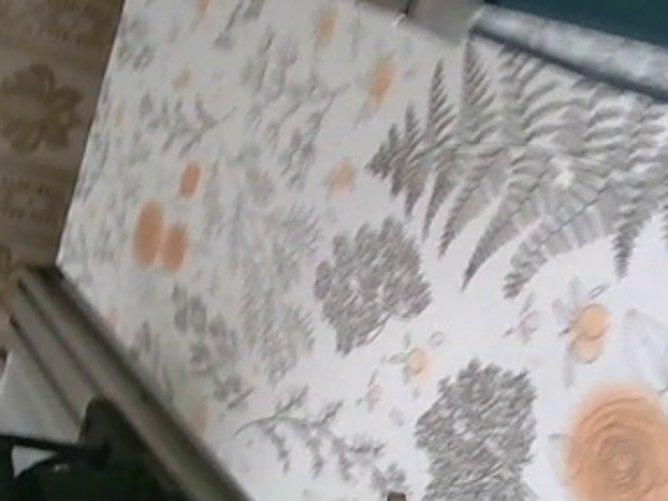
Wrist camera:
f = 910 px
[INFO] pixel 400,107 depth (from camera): 37 centimeters
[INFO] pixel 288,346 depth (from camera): 40 centimeters
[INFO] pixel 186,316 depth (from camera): 49 centimeters
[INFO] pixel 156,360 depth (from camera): 51 centimeters
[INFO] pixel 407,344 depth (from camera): 34 centimeters
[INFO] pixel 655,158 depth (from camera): 26 centimeters
